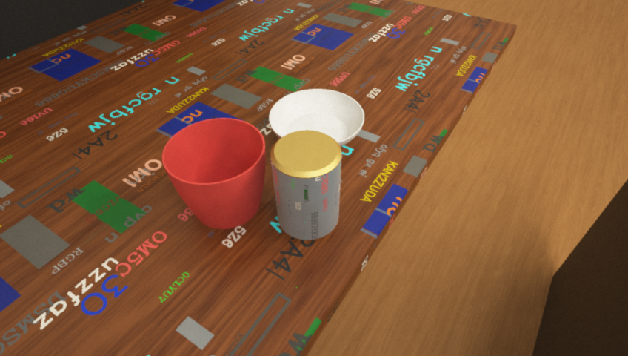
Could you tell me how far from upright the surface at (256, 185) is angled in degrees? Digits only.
8
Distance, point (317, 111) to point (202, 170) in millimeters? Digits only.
214
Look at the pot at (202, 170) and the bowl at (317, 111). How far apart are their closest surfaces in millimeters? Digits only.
59
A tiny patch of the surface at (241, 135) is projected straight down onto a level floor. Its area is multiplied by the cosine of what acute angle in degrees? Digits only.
85
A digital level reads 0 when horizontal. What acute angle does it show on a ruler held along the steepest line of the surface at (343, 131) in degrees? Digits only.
1
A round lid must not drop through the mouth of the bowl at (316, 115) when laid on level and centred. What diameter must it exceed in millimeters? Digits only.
135
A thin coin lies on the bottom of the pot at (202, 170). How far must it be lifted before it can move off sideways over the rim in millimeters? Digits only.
88
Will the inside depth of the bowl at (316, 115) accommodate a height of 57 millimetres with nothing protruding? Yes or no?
no
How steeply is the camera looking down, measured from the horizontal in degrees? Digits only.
45
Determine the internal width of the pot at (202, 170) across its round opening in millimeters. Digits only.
108
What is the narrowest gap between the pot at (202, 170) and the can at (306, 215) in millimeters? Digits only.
12
